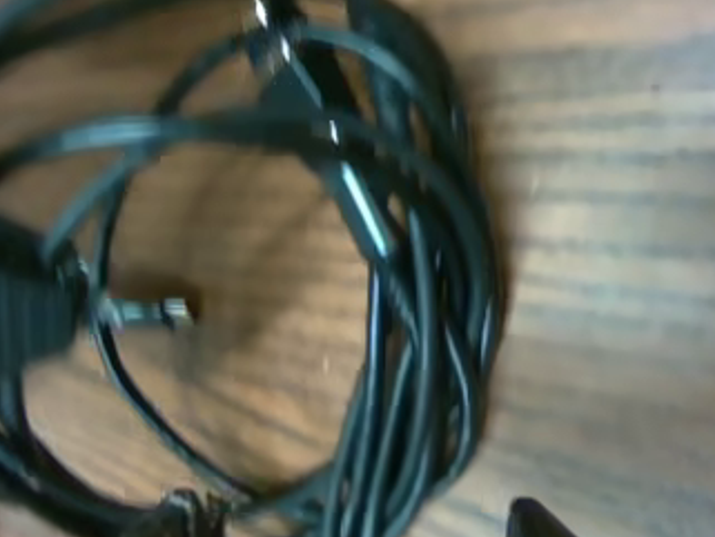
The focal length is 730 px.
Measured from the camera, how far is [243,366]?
20.0 centimetres

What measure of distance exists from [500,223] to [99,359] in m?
0.137

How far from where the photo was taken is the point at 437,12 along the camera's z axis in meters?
0.168

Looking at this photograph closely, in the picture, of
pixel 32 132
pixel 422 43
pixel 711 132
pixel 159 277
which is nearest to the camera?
pixel 711 132

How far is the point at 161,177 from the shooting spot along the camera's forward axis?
0.696ft

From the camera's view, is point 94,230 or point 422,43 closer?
point 422,43

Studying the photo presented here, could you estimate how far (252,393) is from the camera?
199mm

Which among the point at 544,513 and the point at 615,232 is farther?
the point at 615,232

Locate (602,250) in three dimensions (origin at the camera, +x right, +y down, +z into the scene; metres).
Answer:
(0.052, -0.004, 0.152)

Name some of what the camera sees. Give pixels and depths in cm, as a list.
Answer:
- coil [419, 252]: 15.3 cm

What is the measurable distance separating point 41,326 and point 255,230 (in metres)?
0.082

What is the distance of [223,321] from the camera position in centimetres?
20.3

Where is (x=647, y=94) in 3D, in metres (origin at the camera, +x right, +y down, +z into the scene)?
(0.059, -0.035, 0.146)

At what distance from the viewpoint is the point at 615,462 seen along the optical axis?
0.498ft

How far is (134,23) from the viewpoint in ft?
0.706

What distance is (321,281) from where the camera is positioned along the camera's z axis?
0.611 feet

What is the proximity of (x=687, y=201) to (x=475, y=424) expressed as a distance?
0.215 feet

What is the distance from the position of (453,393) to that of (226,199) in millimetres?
84
